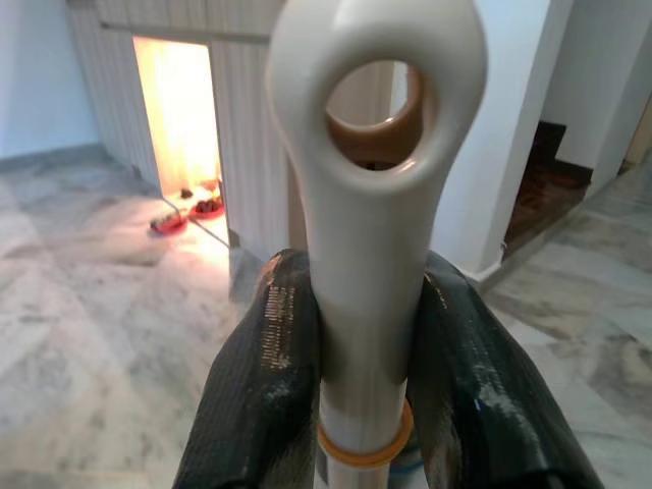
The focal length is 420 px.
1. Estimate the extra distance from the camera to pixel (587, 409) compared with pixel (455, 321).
Depth difference is 0.906 m.
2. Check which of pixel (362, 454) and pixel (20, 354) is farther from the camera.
Pixel (20, 354) is more distant.
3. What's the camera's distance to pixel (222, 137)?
Looks like 1.327 m.
